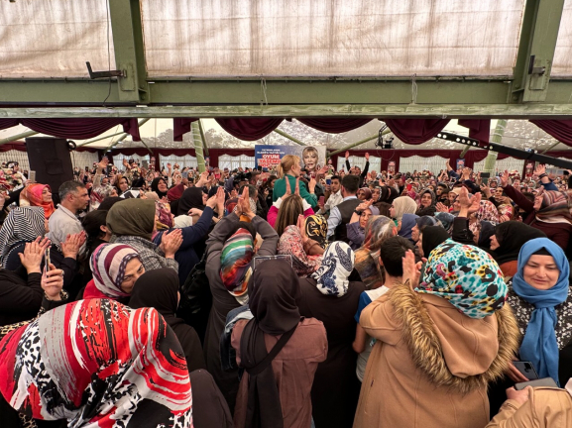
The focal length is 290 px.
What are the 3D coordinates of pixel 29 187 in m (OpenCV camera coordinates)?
(-3.34, -0.34, 3.86)

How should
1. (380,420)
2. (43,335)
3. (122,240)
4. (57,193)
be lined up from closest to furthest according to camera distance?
(43,335) → (380,420) → (122,240) → (57,193)

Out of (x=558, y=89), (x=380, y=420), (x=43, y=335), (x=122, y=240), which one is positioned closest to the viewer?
(x=43, y=335)

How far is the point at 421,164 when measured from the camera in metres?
22.8

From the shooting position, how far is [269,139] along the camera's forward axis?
64.1 feet

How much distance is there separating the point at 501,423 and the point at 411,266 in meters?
0.79

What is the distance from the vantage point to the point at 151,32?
4.94m

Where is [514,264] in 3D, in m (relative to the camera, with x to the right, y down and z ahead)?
(1.84, 0.40, 2.35)

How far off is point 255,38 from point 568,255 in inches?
222

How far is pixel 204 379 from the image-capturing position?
1205 millimetres

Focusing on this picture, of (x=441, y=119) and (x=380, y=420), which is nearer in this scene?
(x=380, y=420)

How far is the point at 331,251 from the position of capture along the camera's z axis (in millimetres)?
1821

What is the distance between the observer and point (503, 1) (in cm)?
447

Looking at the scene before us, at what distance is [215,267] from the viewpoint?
7.00 feet

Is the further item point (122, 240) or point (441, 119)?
point (441, 119)

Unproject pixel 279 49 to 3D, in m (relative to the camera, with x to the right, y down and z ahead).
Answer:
(-0.11, -2.79, 4.98)

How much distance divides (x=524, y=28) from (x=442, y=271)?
5418mm

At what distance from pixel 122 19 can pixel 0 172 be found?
317 centimetres

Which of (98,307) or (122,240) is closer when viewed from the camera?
(98,307)

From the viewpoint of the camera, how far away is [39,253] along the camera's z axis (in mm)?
2217

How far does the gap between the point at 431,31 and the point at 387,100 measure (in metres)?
1.21

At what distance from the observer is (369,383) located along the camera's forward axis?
163 centimetres

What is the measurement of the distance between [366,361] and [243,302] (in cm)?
90
